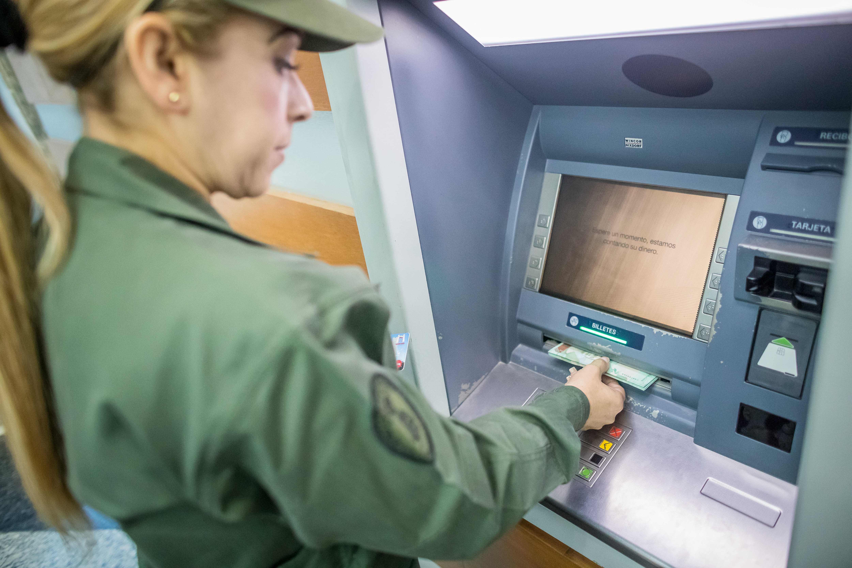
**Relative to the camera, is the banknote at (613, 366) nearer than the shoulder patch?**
nope

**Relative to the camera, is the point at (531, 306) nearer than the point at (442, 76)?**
nope

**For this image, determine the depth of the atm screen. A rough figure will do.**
821 millimetres

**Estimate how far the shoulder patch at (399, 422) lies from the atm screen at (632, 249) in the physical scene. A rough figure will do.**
539 millimetres

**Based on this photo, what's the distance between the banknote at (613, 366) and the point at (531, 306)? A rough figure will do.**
162 millimetres

